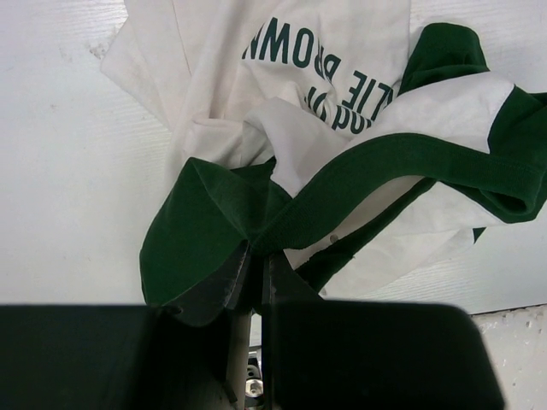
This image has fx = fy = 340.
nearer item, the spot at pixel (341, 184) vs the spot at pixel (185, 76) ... spot at pixel (341, 184)
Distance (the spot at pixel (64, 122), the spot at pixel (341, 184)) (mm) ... 258
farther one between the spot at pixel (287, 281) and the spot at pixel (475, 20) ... spot at pixel (475, 20)
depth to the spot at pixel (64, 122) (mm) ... 287
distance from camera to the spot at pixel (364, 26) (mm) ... 260
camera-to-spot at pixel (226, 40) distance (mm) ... 253
